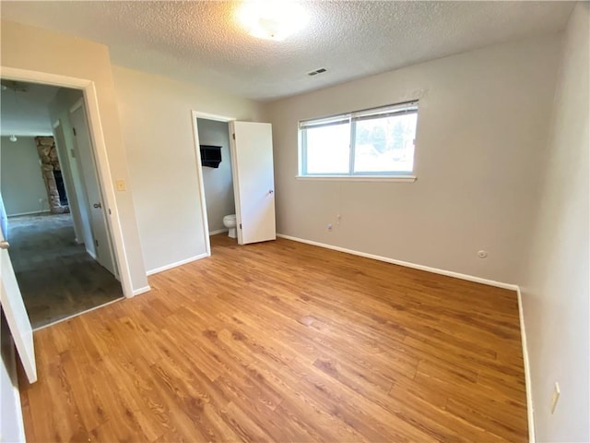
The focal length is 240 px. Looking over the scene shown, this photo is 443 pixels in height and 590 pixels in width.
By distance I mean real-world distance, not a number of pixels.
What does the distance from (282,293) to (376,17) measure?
2.46 metres

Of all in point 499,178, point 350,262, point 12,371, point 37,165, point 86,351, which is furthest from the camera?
point 37,165

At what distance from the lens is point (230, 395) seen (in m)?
1.42

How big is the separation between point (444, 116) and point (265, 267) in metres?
2.67

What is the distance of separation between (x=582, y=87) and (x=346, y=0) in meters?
1.39

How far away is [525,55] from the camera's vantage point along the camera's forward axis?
209 centimetres

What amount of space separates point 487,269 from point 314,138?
2.78 metres

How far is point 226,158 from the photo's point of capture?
5.03 m

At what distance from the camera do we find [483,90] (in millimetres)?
2314

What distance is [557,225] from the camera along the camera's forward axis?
4.34 ft

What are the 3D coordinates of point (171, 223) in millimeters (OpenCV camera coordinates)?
(-1620, 30, 3191)

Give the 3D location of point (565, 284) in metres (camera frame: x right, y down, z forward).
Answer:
(1.15, 0.27, 1.03)

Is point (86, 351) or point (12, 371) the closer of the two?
point (12, 371)

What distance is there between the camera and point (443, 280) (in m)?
2.70

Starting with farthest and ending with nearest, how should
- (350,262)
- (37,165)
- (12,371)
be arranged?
1. (37,165)
2. (350,262)
3. (12,371)

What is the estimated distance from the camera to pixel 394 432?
1.22 meters

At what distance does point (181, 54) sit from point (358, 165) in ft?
7.76

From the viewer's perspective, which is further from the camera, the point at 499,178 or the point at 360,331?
the point at 499,178

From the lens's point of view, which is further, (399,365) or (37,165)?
(37,165)

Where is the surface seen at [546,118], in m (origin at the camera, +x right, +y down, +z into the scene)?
(2.15, -0.88, 2.08)

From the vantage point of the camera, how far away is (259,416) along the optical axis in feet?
4.26

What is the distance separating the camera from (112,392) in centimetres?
145

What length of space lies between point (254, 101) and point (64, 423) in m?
4.08
